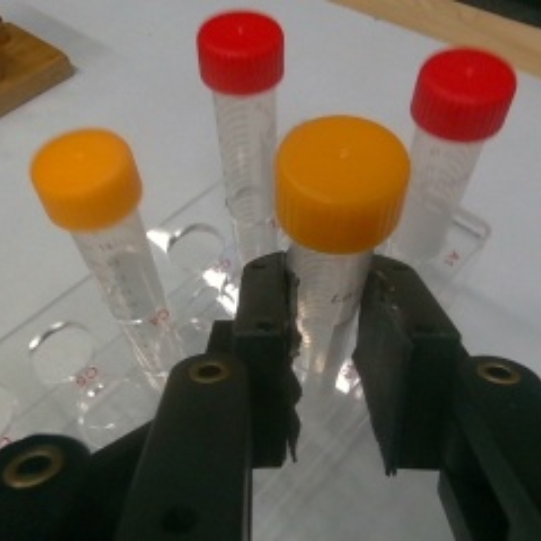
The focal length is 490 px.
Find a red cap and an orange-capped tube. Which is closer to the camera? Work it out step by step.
Red cap: pixel (240, 37), depth: about 11.3 cm
Orange-capped tube: pixel (341, 163), depth: about 5.9 cm
Compare the depths: 5.9 < 11.3
Answer: orange-capped tube
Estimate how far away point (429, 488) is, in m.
0.173
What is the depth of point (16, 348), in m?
0.131
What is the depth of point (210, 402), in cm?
6.4
